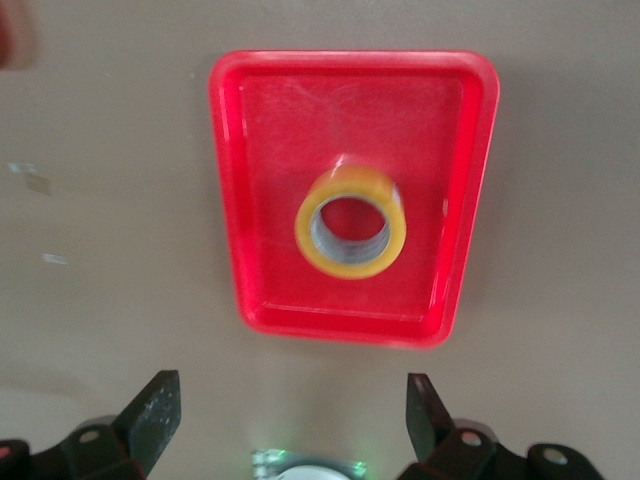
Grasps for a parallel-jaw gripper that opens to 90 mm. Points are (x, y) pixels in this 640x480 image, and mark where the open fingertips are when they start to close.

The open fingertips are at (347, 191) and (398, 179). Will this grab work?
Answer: No

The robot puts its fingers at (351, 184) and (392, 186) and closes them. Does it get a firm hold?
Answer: No

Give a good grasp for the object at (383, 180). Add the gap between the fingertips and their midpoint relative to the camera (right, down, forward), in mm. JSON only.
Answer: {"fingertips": [[292, 208], [329, 215]], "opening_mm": 42, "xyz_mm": [-13, -32, 428]}

